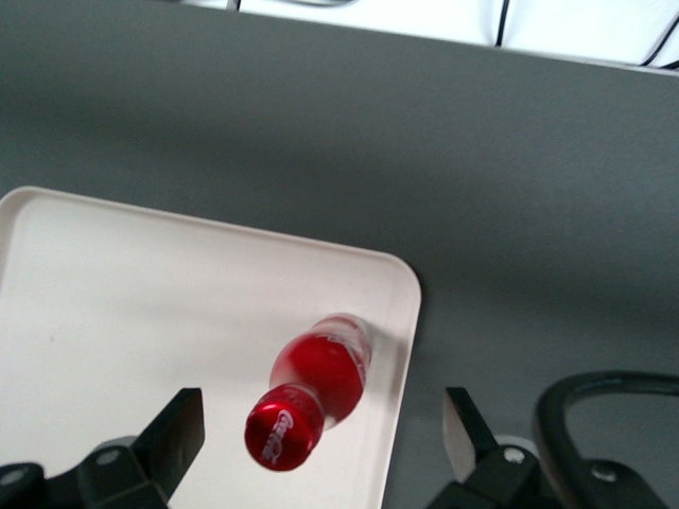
Does the TCP fall short of the small red coke bottle at [316, 381] after 60mm along its heading? (yes/no)

No

Tell me the sideways distance I'd have to cover to line up with the small red coke bottle at [316, 381]. (Unit: millimeters)

4mm left

